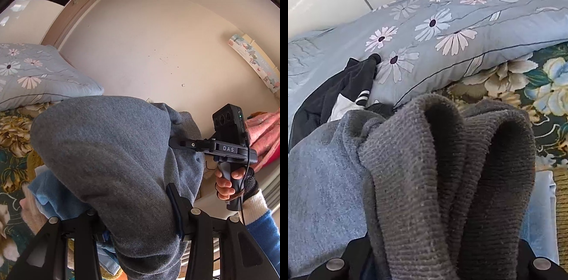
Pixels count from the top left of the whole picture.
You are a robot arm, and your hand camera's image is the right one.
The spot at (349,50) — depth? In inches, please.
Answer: 44.6 inches
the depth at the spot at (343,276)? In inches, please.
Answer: 2.9 inches
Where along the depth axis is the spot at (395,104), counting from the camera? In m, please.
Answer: 0.655 meters
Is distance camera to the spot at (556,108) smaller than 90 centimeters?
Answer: yes
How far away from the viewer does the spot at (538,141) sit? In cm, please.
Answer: 41.3 centimeters
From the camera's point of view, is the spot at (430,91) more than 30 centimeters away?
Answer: yes
